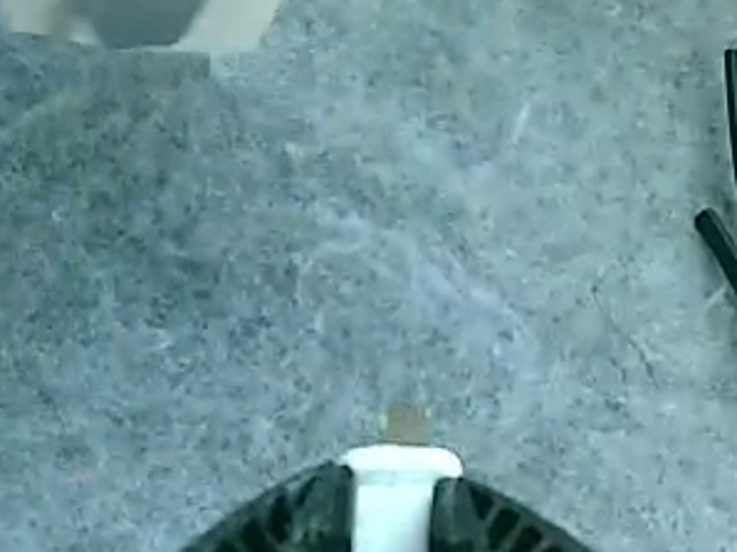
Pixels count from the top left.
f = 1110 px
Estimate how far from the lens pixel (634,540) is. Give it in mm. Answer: About 225 mm from the camera.
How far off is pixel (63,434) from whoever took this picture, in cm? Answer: Approximately 21.4 cm.
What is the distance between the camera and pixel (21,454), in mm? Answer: 211 mm.
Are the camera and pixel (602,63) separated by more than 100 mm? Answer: yes
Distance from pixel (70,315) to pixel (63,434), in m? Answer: Close to 0.024 m.
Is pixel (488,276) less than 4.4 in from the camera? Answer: no
